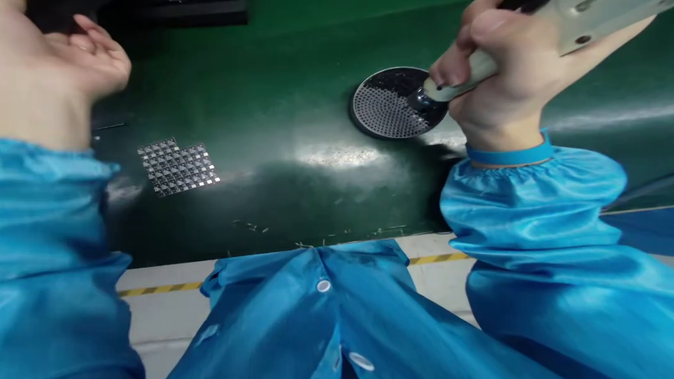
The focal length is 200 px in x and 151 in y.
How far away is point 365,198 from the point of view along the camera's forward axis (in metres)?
0.289

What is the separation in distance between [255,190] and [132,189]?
181 mm

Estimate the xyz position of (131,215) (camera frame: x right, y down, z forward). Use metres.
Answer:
(-0.293, 0.054, 0.224)

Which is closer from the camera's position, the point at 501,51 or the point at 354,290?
the point at 501,51

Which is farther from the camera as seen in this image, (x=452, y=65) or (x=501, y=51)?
(x=452, y=65)

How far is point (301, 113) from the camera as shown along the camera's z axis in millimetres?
251

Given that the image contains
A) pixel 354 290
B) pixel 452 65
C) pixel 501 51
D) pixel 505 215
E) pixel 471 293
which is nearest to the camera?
pixel 501 51

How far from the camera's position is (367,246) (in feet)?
1.521

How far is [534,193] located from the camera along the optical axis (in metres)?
0.222

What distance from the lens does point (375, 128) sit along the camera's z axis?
26.4 cm

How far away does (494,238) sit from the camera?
0.824ft

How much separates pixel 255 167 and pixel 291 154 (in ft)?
0.181

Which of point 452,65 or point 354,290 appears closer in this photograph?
point 452,65

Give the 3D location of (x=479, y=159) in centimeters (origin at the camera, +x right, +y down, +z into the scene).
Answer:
(13.4, -4.2, 23.3)

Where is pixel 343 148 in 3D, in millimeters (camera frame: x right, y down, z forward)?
(7, -74, 271)

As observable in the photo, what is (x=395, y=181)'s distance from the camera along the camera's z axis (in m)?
0.293

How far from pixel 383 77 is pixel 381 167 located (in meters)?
0.153

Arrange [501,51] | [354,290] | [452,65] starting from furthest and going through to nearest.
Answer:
[354,290]
[452,65]
[501,51]

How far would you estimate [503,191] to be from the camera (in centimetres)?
24.3

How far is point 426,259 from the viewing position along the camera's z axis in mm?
1240

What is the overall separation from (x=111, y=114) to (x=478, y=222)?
0.497 m

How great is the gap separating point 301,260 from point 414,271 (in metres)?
1.068

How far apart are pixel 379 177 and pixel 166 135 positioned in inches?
12.23
